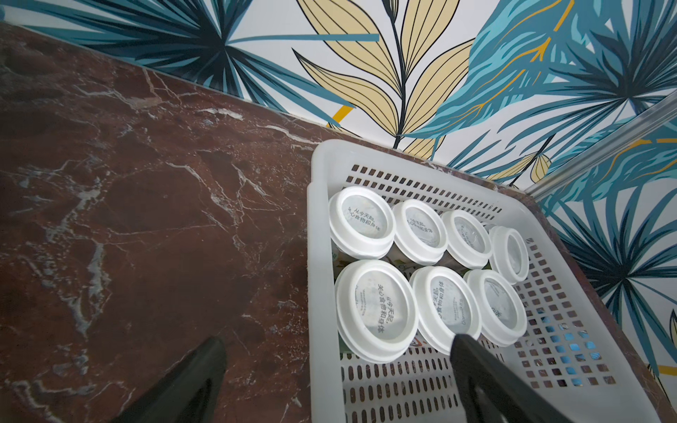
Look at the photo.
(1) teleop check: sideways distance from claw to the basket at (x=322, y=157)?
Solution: Estimate: 1.4 cm left.
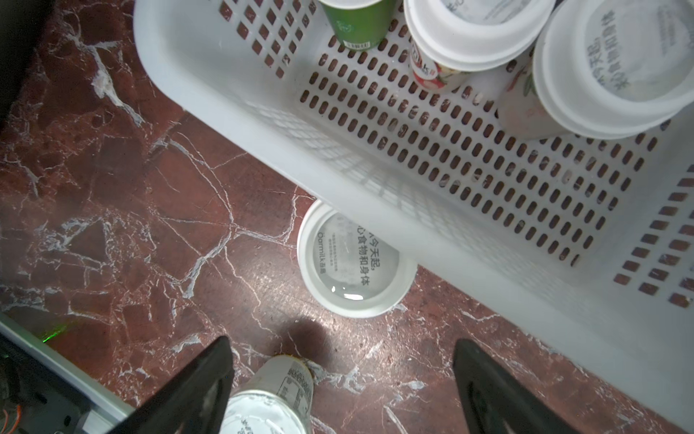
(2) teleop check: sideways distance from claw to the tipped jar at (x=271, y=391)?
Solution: Estimate: 4.9 cm left.
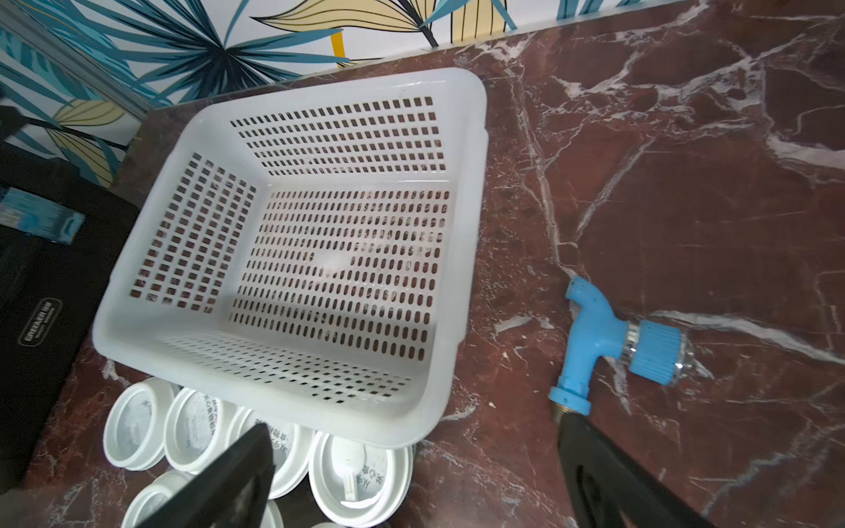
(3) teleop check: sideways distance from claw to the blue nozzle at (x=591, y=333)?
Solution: Estimate: 13.2 cm right.
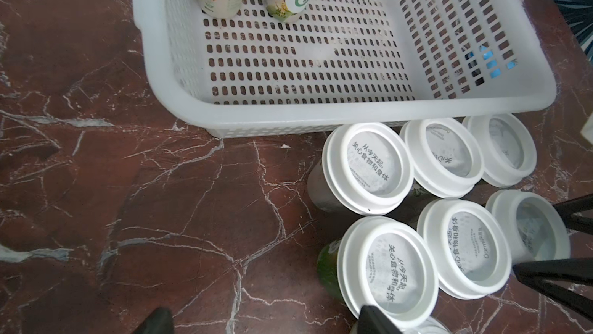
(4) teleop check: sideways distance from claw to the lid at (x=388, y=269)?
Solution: Estimate: 8.8 cm right.
